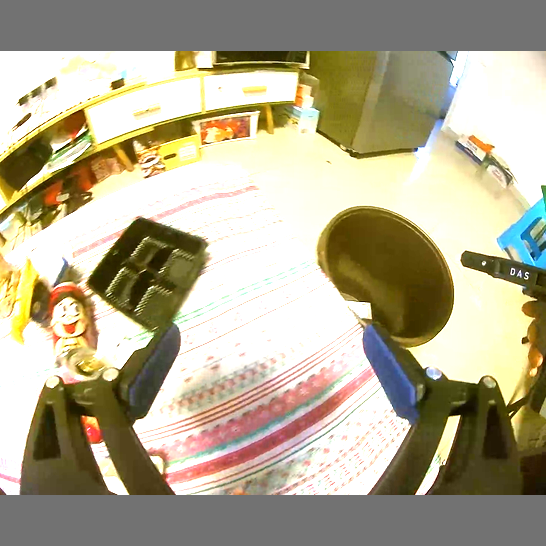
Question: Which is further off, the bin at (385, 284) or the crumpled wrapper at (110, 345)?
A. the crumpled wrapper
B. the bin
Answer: B. the bin

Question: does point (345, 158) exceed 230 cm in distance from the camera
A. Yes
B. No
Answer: B. No

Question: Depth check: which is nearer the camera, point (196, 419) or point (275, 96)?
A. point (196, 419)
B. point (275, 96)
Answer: A. point (196, 419)

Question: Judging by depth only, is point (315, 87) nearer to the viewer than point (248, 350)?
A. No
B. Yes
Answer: A. No

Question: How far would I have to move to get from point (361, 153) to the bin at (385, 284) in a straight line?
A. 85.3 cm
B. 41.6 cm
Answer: A. 85.3 cm

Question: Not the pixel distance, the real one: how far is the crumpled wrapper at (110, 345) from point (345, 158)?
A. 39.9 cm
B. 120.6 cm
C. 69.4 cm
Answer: B. 120.6 cm

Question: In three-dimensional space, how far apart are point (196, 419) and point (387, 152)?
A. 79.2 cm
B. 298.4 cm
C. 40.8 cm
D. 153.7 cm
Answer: D. 153.7 cm

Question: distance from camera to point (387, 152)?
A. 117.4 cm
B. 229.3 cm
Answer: A. 117.4 cm

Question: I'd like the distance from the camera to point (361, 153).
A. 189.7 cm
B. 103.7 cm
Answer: B. 103.7 cm

